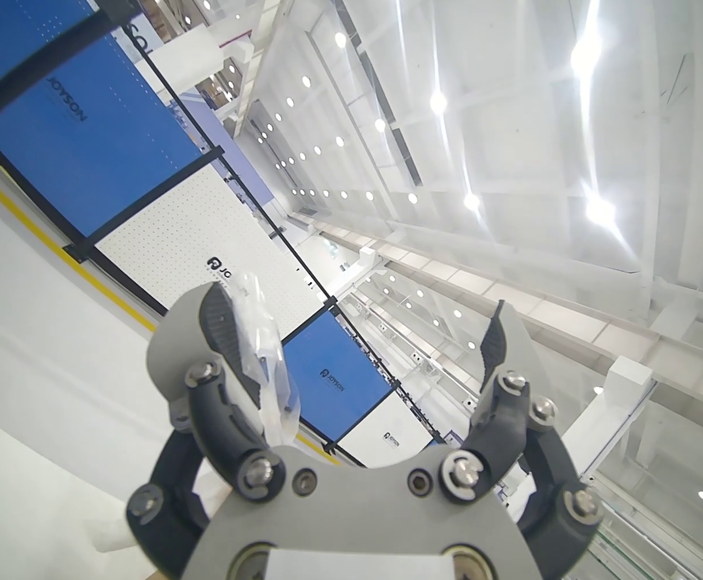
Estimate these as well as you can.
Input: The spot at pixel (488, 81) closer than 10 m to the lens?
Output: yep
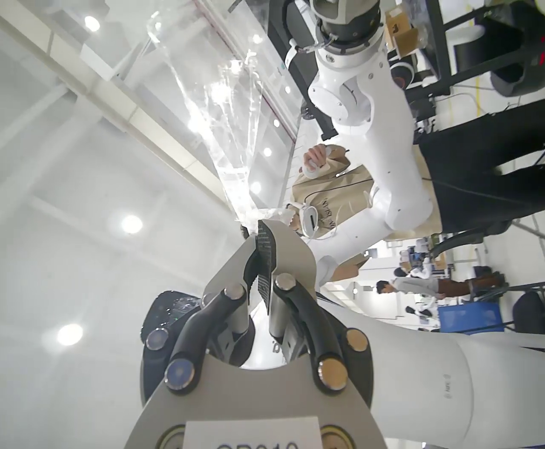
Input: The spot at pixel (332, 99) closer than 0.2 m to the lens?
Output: nope
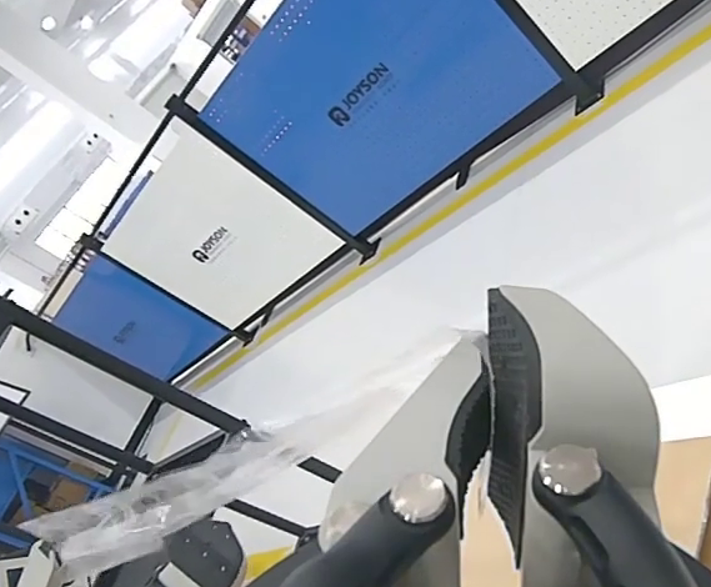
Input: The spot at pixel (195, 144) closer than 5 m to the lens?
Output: yep
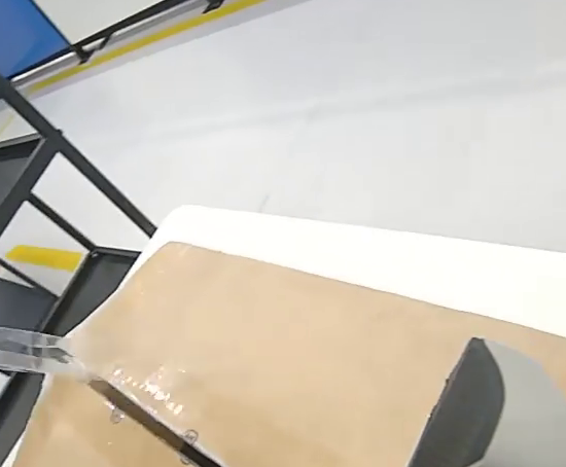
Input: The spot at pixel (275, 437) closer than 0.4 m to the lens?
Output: yep
